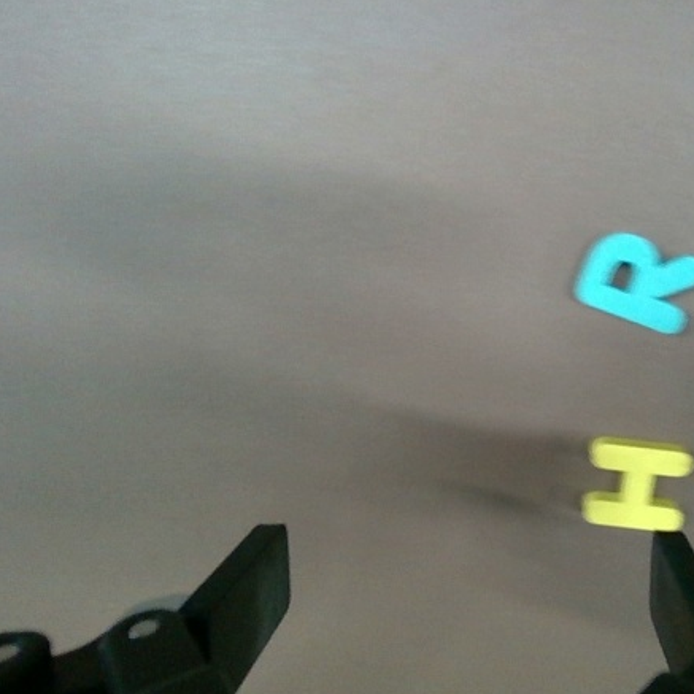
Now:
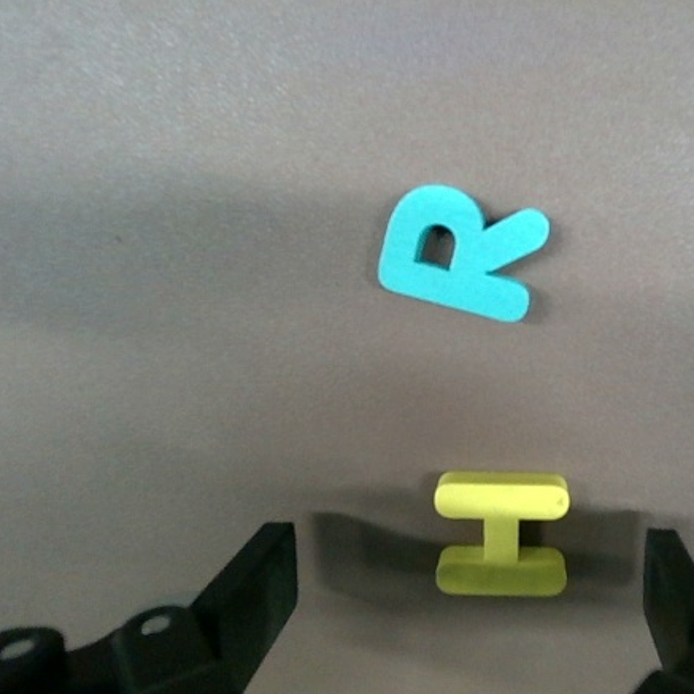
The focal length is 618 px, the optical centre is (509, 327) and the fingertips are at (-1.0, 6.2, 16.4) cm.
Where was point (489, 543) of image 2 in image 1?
[627, 490]
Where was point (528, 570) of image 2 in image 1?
[654, 511]
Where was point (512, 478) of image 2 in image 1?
[651, 445]
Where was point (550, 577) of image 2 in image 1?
[670, 517]
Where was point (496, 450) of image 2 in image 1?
[638, 420]
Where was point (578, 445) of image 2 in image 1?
out of view
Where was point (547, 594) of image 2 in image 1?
[666, 529]
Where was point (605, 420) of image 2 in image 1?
out of view
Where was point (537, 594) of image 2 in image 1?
[659, 529]
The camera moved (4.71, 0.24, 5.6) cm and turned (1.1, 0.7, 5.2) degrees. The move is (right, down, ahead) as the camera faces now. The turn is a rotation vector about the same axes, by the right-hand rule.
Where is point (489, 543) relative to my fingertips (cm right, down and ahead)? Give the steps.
Match in image 1: (627, 490)
Lens distortion: small
Corrected for the turn = (627, 490) rotated by (-1.1, -0.7, -5.2) degrees = (635, 491)
Shift in x = 635 - 489 = 146 px
Pixels from centre = 635 - 509 = 126 px
Depth = (focal length * move right - pixels from centre * move ahead) / shift = (618 * 4.71 - 126 * 5.6) / 146 = (2910.78 - 705.6) / 146 = 2205.18 / 146 = 15.1 cm
Right of the camera = (x - centre x) * depth / focal length = (489 - 509) * 15.1 / 618 = -0.5 cm
Down from the camera = (y - centre y) * depth / focal length = (543 - 327) * 15.1 / 618 = 5.3 cm
Offset = (right, down, depth) - fingertips = (-0.5, 5.3, 15.1) - (-1.0, 6.2, 16.4) = (0.5, -0.9, -1.3) cm
If I closed now, would that point be between the fingertips? maybe
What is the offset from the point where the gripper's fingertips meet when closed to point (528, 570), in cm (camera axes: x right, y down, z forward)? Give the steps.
Match in image 1: (654, 511)
Lens distortion: small
Corrected for the turn = (654, 511) rotated by (-1.1, -0.7, -5.2) degrees = (664, 510)
Shift in x = 664 - 528 = 136 px
Pixels from centre = 664 - 509 = 155 px
Depth = (focal length * move right - pixels from centre * move ahead) / shift = (618 * 4.71 - 155 * 5.6) / 136 = (2910.78 - 868) / 136 = 2042.78 / 136 = 15.0 cm
Right of the camera = (x - centre x) * depth / focal length = (528 - 509) * 15.0 / 618 = 0.5 cm
Down from the camera = (y - centre y) * depth / focal length = (570 - 327) * 15.0 / 618 = 5.9 cm
Offset = (right, down, depth) - fingertips = (0.5, 5.9, 15.0) - (-1.0, 6.2, 16.4) = (1.5, -0.3, -1.4) cm
If I closed now, would that point be between the fingertips? yes
